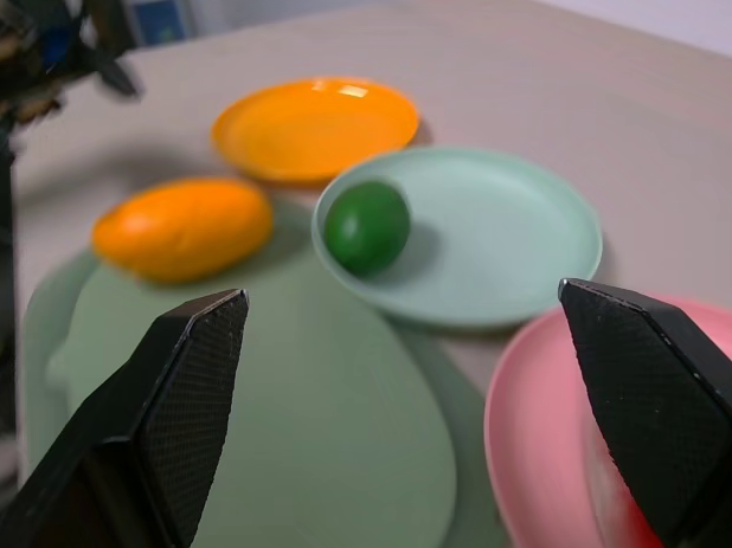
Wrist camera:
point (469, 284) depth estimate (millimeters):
292
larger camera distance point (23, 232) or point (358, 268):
point (23, 232)
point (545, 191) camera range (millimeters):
352
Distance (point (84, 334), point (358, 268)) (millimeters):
169
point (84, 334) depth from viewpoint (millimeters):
277
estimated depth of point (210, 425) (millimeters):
77
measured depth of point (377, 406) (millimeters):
235
